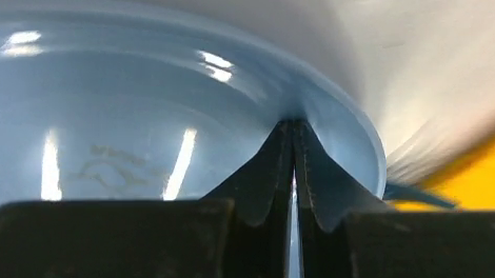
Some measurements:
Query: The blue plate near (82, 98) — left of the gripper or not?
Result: Yes
